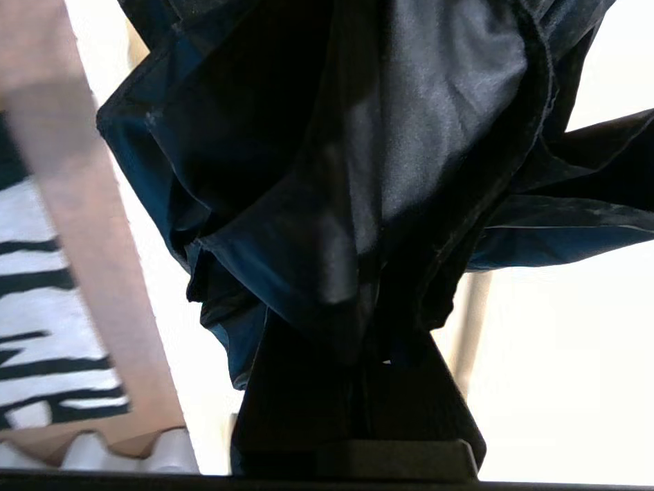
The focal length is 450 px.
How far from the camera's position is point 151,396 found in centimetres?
84.1

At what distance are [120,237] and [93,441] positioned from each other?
0.474 m

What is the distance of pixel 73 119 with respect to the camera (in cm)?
56.3

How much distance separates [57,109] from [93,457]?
0.667 metres

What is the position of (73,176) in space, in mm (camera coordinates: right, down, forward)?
(-362, -98, 601)

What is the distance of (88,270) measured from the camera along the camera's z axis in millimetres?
679

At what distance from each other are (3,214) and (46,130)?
0.150 metres

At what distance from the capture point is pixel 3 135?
0.555 m

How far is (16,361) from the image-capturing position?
737 mm

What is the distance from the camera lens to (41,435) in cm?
83.9

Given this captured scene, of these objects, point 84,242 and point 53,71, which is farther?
point 84,242

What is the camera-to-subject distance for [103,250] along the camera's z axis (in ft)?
2.185

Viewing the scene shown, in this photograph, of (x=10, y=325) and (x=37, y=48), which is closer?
(x=37, y=48)

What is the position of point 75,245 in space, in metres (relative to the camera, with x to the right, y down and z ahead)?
(-0.388, 0.000, 0.653)

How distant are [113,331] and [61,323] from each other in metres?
0.085

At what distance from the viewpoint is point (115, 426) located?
0.861 metres

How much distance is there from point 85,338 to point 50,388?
14.4 cm

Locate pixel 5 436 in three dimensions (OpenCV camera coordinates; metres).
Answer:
(-0.641, 0.380, 0.824)

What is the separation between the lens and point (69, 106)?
0.554 meters

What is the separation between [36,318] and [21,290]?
0.196 feet

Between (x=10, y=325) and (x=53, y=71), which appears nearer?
(x=53, y=71)
